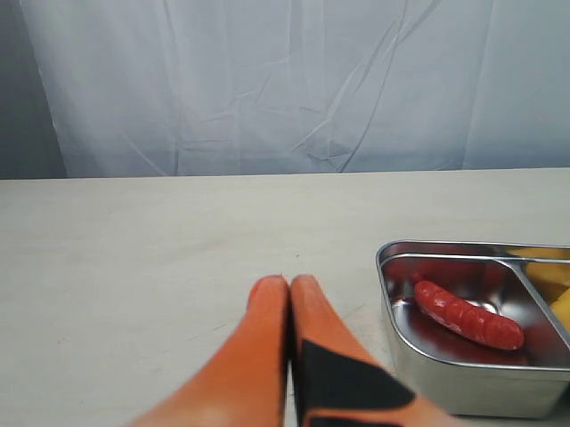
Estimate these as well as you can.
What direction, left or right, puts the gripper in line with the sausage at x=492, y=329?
It's right for the sausage at x=492, y=329.
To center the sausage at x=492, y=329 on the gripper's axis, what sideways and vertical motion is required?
Move the gripper 17.3 cm right and 16.5 cm down.
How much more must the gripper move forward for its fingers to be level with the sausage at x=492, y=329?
20.7 cm along the approach axis.
